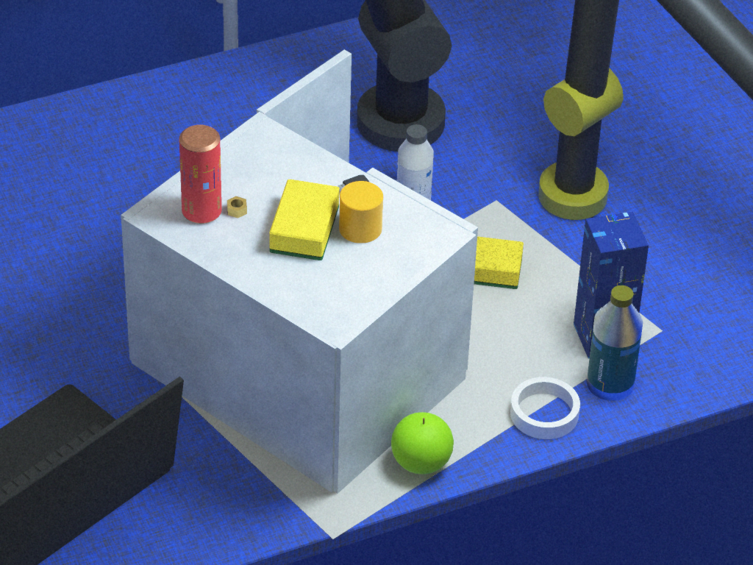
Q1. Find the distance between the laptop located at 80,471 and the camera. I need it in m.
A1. 3.22

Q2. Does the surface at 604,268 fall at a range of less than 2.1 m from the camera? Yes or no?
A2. No

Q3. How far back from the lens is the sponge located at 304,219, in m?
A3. 3.32

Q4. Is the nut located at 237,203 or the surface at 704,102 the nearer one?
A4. nut located at 237,203

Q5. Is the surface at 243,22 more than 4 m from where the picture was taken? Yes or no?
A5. Yes

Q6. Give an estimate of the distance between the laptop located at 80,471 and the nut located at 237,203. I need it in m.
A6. 0.43

